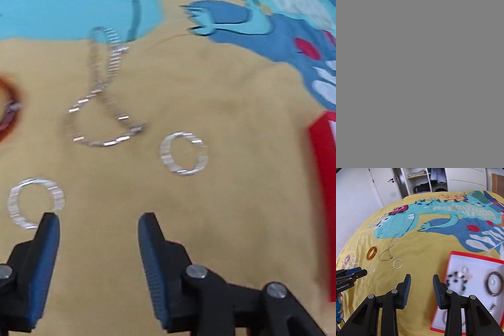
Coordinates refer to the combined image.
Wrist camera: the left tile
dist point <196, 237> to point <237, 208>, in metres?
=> Straight line: 0.047 metres.
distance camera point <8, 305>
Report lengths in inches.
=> It's about 2.4 inches away.
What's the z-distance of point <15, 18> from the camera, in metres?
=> 0.245 metres from the camera.
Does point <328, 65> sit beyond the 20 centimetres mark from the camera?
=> yes
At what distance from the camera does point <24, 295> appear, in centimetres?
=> Around 6.5 centimetres.
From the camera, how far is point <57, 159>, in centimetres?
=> I'd say 19.9 centimetres.
